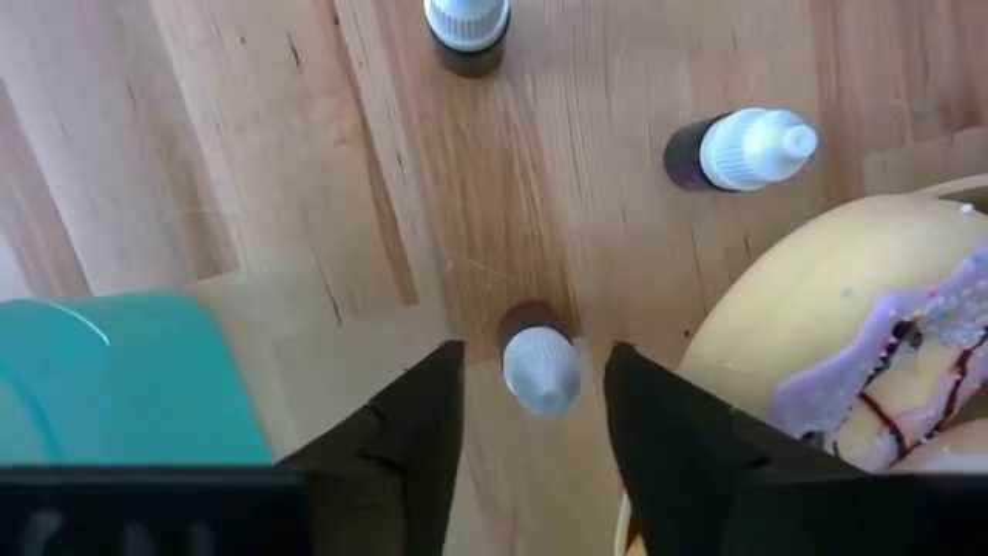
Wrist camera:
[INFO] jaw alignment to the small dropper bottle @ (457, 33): left 18 mm / up 68 mm
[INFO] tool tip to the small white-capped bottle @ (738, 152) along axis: 8 mm
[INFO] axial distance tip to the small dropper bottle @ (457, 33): 15 mm
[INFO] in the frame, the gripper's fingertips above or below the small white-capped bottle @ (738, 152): below
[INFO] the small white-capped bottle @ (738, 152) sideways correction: right 39 mm
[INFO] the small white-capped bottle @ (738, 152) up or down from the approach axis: up
